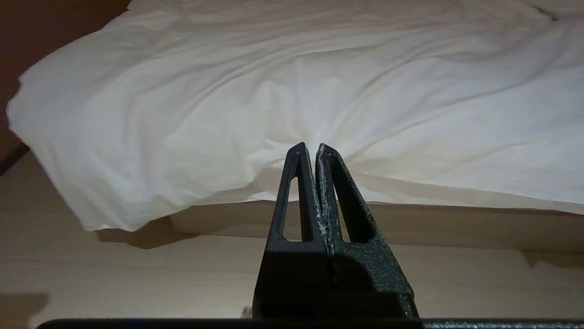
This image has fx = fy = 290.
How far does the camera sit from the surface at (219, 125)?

The depth of the surface at (219, 125) is 56.7 centimeters.

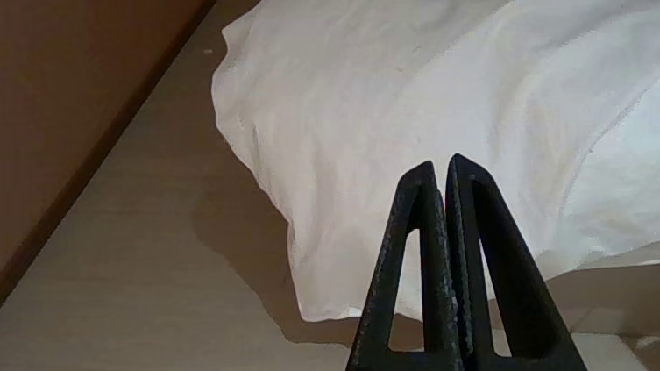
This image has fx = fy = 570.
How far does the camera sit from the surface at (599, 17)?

The depth of the surface at (599, 17) is 58.1 centimeters.

